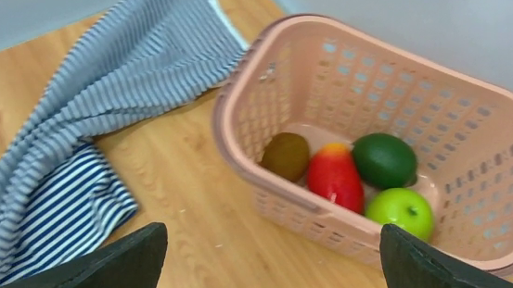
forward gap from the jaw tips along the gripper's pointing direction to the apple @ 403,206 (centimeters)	16.2
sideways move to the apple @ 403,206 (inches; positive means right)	+5.3
